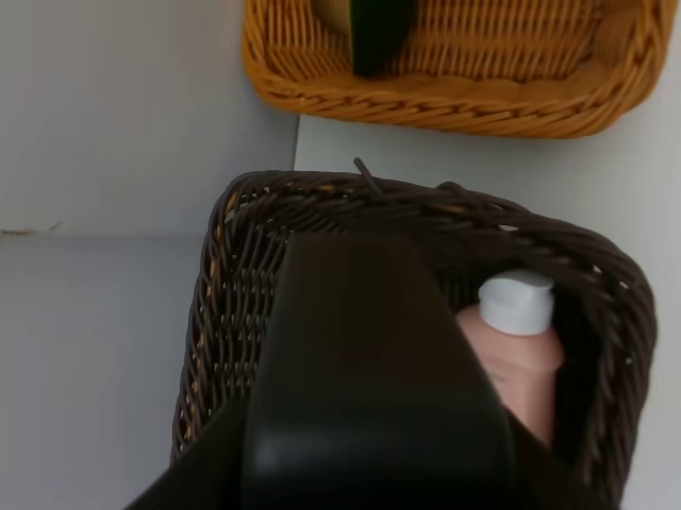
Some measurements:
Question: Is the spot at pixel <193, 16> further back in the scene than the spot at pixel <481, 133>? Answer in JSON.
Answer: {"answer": true}

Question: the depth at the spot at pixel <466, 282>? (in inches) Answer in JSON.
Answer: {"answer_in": 12.5}

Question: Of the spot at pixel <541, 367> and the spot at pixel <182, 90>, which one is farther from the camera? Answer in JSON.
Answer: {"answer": "spot at pixel <182, 90>"}

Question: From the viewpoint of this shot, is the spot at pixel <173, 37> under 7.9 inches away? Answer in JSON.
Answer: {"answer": false}

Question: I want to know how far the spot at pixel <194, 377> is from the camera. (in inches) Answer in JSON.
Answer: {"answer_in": 11.9}

